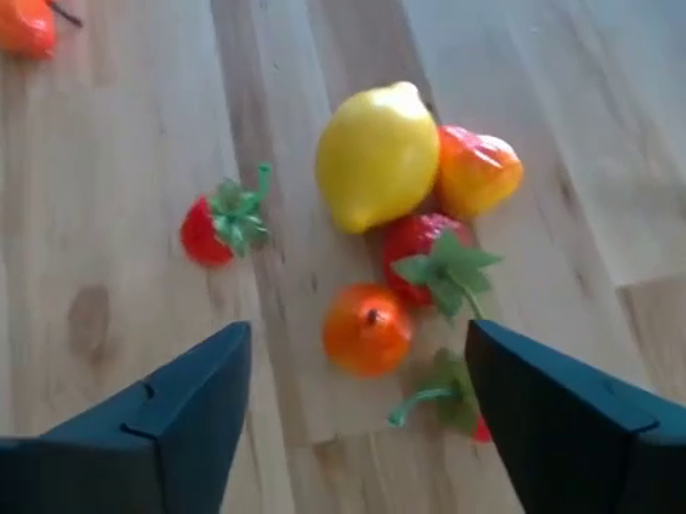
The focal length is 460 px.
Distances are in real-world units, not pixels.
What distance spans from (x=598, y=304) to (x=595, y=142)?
0.229 ft

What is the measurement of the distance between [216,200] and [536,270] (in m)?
0.123

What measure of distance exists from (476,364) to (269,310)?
0.293 ft

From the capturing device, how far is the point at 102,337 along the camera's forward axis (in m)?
0.167

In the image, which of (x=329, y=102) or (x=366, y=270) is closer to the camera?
(x=366, y=270)

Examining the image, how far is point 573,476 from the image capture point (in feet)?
0.233

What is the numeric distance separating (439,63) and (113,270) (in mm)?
163

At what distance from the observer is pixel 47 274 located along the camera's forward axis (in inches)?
6.85

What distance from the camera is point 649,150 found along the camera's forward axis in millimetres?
195

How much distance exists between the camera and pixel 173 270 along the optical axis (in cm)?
17.6

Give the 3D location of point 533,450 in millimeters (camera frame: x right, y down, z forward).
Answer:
(33, 34, 81)

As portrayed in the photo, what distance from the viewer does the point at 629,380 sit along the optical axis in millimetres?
167

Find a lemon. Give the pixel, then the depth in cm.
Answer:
(379, 154), 15.4 cm

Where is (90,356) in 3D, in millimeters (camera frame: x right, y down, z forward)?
(-93, 37, 165)

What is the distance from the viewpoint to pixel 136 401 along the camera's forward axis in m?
0.064

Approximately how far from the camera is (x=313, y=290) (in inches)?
6.87

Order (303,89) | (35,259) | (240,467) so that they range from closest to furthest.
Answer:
1. (240,467)
2. (35,259)
3. (303,89)

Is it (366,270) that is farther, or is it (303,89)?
(303,89)
